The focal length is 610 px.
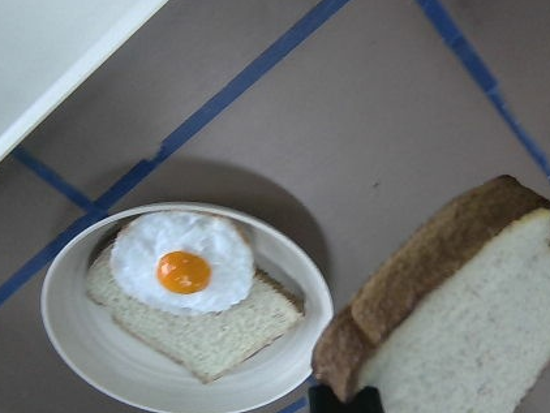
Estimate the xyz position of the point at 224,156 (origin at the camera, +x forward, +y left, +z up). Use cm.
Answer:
(38.4, 3.2, 3.1)

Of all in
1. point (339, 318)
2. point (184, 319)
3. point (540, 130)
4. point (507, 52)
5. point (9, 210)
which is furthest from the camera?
point (184, 319)

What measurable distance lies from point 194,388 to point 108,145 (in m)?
0.214

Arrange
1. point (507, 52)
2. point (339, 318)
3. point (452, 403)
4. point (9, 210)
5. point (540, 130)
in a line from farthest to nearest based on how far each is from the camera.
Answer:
point (9, 210) → point (540, 130) → point (507, 52) → point (452, 403) → point (339, 318)

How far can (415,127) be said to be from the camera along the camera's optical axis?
371mm

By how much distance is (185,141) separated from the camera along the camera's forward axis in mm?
378

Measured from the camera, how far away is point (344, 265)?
43.2 centimetres

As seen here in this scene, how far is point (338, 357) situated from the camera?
0.149 metres

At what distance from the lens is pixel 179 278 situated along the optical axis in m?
0.396

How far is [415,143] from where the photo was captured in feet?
1.236

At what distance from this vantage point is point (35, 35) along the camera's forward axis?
1.114 feet

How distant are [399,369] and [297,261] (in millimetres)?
253

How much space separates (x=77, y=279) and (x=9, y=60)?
15.4 centimetres

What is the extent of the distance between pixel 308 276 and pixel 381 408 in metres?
0.270

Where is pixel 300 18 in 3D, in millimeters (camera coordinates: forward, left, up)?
(335, -14, 104)

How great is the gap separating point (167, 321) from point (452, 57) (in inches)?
10.28

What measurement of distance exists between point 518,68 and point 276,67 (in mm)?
141

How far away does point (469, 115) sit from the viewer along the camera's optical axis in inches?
14.40

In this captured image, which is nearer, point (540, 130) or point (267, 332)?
point (540, 130)

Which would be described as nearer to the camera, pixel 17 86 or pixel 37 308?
pixel 17 86

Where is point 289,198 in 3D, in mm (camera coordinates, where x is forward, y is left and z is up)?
(401, -10, 5)

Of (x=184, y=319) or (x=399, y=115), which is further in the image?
(x=184, y=319)

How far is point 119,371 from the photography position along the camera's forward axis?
0.468 metres
